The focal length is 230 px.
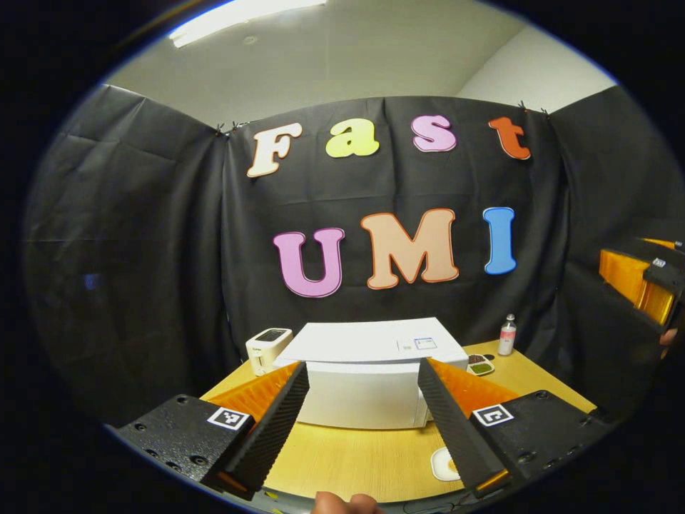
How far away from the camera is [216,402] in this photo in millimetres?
77

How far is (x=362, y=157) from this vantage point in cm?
83.1

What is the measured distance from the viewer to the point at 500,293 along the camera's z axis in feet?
2.353

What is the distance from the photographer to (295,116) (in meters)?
0.883

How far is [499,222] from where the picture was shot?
0.711 meters

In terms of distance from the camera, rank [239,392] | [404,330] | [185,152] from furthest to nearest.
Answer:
[185,152]
[404,330]
[239,392]

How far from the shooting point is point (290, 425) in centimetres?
8.9

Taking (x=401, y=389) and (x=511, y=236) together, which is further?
(x=511, y=236)

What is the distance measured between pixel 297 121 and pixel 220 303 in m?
1.011

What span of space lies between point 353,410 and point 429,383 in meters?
0.374

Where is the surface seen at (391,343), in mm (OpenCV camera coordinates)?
(103, 211, 452)

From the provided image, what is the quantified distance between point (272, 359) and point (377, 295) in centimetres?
44.7

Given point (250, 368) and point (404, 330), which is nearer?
point (404, 330)

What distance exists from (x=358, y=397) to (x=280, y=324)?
24.57 inches

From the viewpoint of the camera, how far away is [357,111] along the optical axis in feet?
2.733

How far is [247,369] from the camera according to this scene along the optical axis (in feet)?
2.326

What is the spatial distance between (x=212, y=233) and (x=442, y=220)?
95.8 cm

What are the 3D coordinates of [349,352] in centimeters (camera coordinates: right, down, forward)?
(1.3, 21.9, 42.6)

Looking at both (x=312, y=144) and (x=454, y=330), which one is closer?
(x=454, y=330)

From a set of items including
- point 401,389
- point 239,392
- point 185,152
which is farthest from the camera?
point 185,152

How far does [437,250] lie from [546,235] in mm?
497

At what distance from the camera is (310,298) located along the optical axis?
0.880 meters

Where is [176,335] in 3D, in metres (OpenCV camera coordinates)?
(-0.634, 0.324, 0.643)
